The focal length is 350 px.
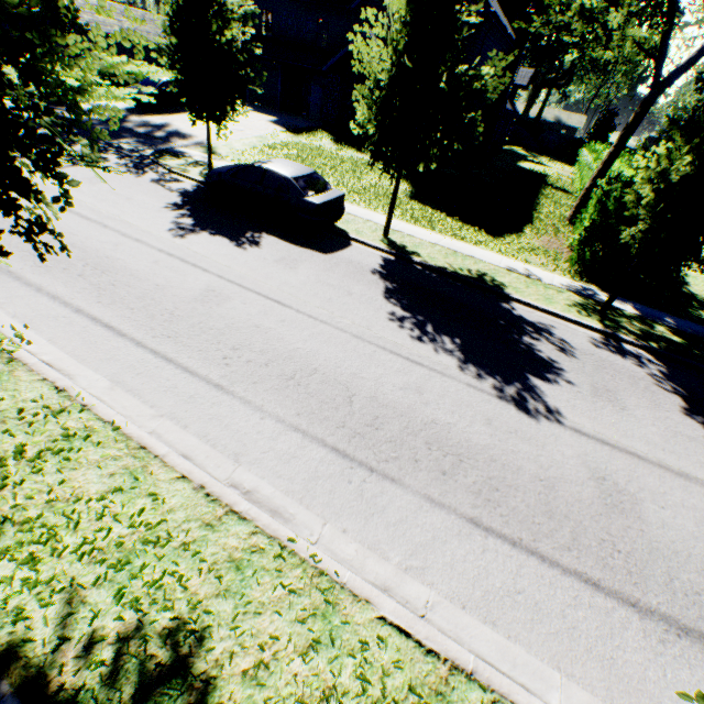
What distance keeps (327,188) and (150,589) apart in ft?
35.8

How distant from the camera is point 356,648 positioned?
323cm

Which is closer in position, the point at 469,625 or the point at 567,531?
the point at 469,625

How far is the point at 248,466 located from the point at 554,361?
273 inches

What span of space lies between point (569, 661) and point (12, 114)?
22.7ft

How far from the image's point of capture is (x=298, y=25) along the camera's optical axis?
25984 mm

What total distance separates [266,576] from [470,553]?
2.37 m

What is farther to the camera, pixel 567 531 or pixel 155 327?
pixel 155 327

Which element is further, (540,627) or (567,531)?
(567,531)

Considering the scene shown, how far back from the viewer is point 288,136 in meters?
22.1

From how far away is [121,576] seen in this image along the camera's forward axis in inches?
131

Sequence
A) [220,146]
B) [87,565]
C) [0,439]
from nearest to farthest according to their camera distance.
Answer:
[87,565], [0,439], [220,146]

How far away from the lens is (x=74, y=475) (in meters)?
3.99

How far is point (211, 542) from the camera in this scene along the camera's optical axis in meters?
3.70

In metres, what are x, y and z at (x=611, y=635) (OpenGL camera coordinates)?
(2.79, -3.05, -3.79)

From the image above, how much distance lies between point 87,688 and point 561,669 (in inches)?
166

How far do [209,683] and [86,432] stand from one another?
10.4ft

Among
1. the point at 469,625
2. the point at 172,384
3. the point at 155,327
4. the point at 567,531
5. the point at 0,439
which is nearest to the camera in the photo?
the point at 469,625

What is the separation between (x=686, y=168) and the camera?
23.9 ft

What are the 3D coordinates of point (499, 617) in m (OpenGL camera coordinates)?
(1.57, -2.82, -3.73)

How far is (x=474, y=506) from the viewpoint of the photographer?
471 centimetres

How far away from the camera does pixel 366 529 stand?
4215mm

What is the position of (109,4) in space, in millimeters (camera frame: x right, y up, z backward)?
(-21566, 30857, -31297)
